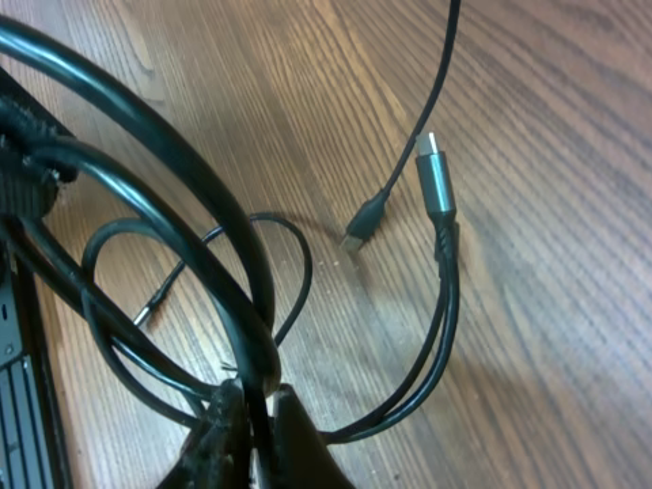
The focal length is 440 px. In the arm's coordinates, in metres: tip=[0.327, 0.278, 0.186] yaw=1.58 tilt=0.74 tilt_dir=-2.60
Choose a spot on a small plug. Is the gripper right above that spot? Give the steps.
Small plug: at (363, 224)
Going straight down, the gripper lands at: (405, 354)
Error right in the image: about -0.021 m
Error up in the image: about 0.082 m
Image right, in the arm's axes = (cos(yaw), sin(yaw)) = (cos(1.58), sin(1.58)) = (-0.009, 1.000)
Image up, in the arm's axes = (-sin(yaw), cos(yaw)) = (-1.000, -0.009)
Move = error right * image right + error up * image up = -0.021 * (-0.009, 1.000) + 0.082 * (-1.000, -0.009) = (-0.082, -0.022) m
New position = tip + move = (0.327, 0.278) + (-0.082, -0.022) = (0.245, 0.256) m
Length of the move = sqrt((-0.082)^2 + (-0.022)^2) = 0.085 m
Lined up (within 0.02 m)? 0.085 >= 0.02, so no
